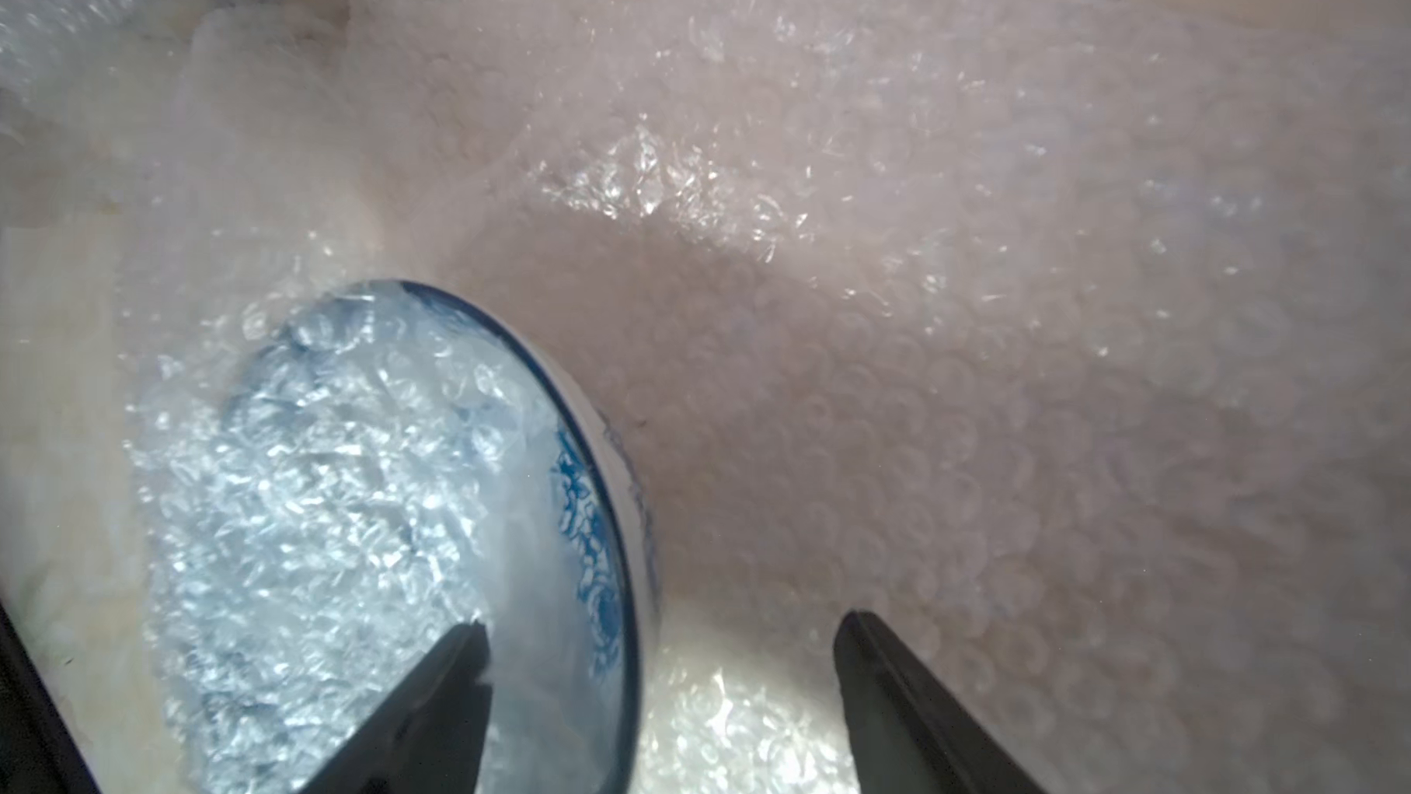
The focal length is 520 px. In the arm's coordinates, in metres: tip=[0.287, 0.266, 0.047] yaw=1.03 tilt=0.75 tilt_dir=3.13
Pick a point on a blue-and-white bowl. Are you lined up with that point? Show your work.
Blue-and-white bowl: at (583, 516)
Where the gripper would land, going straight down: (671, 656)
Offset right in the picture ≈ -0.008 m
Offset up in the picture ≈ 0.025 m
Picture right, in the arm's axes = (cos(yaw), sin(yaw)) = (cos(1.03), sin(1.03)) = (0.515, 0.857)
Picture up, in the arm's axes = (-sin(yaw), cos(yaw)) = (-0.857, 0.515)
Move = offset right × picture right + offset up × picture up = -0.008 × (0.515, 0.857) + 0.025 × (-0.857, 0.515) = (-0.026, 0.006) m
Target = tip + move = (0.287, 0.266) + (-0.026, 0.006) = (0.261, 0.272) m
Length of the move = √((-0.026)² + 0.006²) = 0.027 m
Lined up (within 0.02 m)? 0.027 ≥ 0.02, so no
